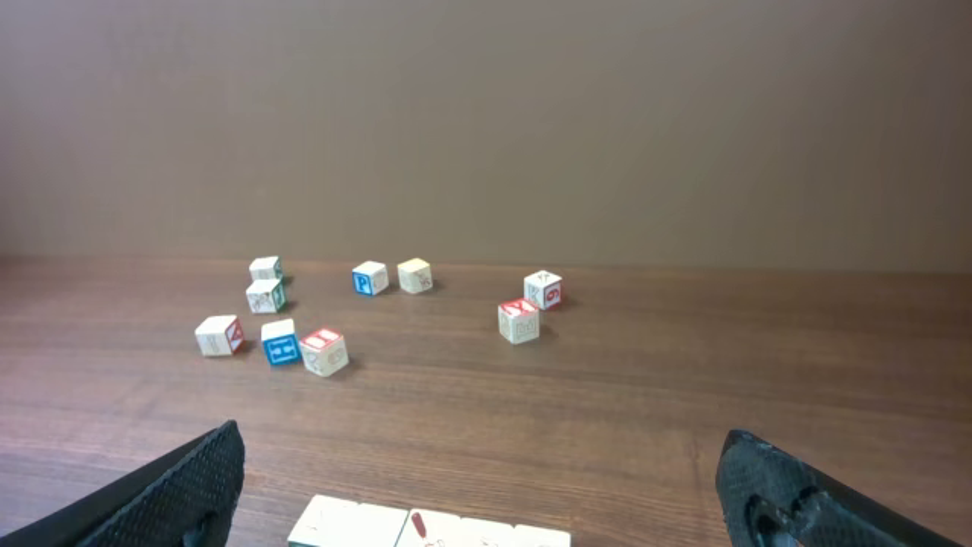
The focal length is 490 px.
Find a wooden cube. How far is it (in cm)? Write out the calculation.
Pixel: (518, 312)
Edges: (519, 300), (519, 342)
Size in pixels = 342 − 300 = 42 px
Physical size ≈ 4.1 cm
Depth = focal length × physical size / size in pixels = 490 × 4.1 / 42 = 47.8 cm
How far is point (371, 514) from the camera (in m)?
0.273
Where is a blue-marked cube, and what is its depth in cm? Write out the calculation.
Pixel: (278, 333)
Edges: (276, 322), (284, 363)
Size in pixels = √((284 − 276)² + (363 − 322)²) = 42 px
Physical size ≈ 3.9 cm
Depth = focal length × physical size / size in pixels = 490 × 3.9 / 42 = 45.5 cm
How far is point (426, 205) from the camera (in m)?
0.643
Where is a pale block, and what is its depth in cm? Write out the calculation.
Pixel: (541, 283)
Edges: (543, 271), (543, 309)
Size in pixels = 309 − 271 = 38 px
Physical size ≈ 4.1 cm
Depth = focal length × physical size / size in pixels = 490 × 4.1 / 38 = 52.9 cm
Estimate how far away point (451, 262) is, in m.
0.666
